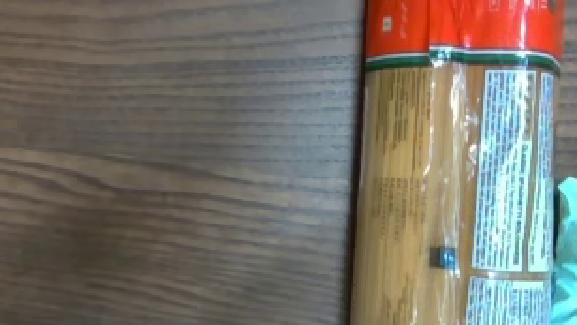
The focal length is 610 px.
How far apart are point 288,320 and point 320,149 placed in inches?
3.03

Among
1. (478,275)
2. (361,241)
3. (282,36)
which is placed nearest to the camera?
(478,275)

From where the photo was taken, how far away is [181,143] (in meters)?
0.27

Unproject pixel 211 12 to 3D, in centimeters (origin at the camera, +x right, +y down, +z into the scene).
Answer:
(-3.5, -6.7, 27.2)

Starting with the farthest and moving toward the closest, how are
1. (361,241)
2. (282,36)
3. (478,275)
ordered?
(282,36) → (361,241) → (478,275)

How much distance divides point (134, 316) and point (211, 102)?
101 mm

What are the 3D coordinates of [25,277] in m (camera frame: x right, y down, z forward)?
(-0.117, 0.051, 0.265)

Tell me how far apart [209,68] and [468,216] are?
0.414 feet

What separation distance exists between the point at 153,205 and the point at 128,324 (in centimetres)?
5.4

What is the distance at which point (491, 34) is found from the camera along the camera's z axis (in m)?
0.23

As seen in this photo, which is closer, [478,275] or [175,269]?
[478,275]

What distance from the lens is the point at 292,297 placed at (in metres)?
0.27

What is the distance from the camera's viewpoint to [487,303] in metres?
0.23

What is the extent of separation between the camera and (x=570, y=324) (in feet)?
0.86

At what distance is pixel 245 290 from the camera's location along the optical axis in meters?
0.27

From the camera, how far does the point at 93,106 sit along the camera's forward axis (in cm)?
26.8

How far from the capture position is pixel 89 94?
0.27 meters

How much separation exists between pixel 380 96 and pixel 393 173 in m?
0.03

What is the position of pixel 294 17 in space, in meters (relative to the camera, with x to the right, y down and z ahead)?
(0.002, -0.064, 0.274)

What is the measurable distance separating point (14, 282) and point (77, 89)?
3.57 inches

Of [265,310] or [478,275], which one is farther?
[265,310]

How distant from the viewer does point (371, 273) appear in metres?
0.25

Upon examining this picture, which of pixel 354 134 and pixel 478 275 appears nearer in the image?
pixel 478 275
